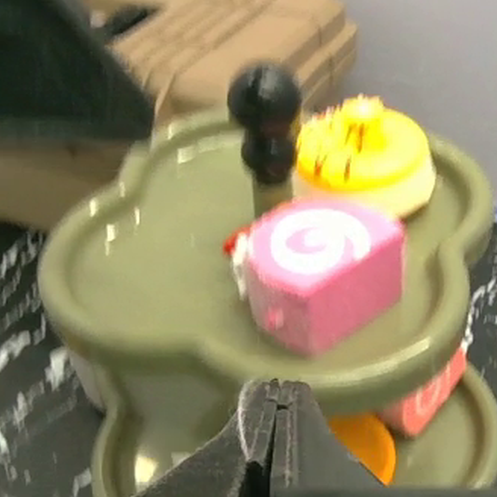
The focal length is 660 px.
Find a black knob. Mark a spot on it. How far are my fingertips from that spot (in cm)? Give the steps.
Where the fingertips would meet: at (277, 396), depth: about 14.9 cm
Black knob: at (264, 99), depth: about 24.4 cm
Forward = object depth - fingertip depth = 24.4 - 14.9 = 9.5 cm
Right of the fingertips: about -1.0 cm
Down from the fingertips: about -9.9 cm
Straight-line distance = sqrt(forward^2 + right^2 + down^2) = sqrt(9.5^2 + (-1.0)^2 + (-9.9)^2) = 13.8 cm
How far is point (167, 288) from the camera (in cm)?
27.4
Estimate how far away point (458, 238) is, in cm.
27.8
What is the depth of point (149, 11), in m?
0.561
